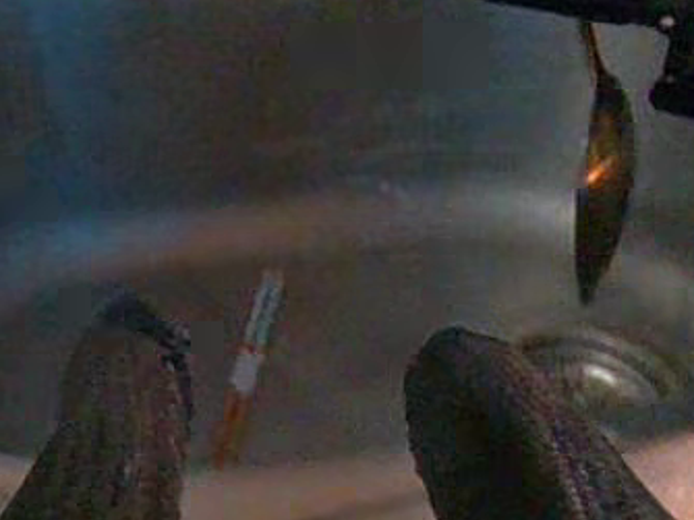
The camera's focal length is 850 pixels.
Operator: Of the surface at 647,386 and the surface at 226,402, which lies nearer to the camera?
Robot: the surface at 226,402
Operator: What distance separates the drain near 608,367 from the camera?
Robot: about 469 mm
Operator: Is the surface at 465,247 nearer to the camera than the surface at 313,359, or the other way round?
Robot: the surface at 313,359
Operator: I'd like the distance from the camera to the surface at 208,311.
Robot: about 443 mm
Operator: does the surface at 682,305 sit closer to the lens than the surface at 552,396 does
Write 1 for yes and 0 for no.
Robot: 0
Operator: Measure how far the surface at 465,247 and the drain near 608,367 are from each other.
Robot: about 110 mm
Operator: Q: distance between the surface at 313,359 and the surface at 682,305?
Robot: about 211 mm
